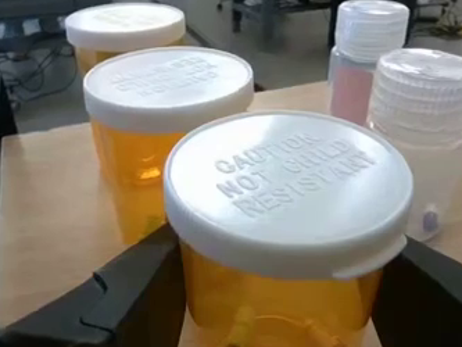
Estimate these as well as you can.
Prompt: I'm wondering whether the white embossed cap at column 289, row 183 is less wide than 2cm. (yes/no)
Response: no

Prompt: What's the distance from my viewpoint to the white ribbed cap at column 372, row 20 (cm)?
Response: 19.9cm

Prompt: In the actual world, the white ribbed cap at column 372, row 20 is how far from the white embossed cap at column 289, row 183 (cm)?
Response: 14.6cm

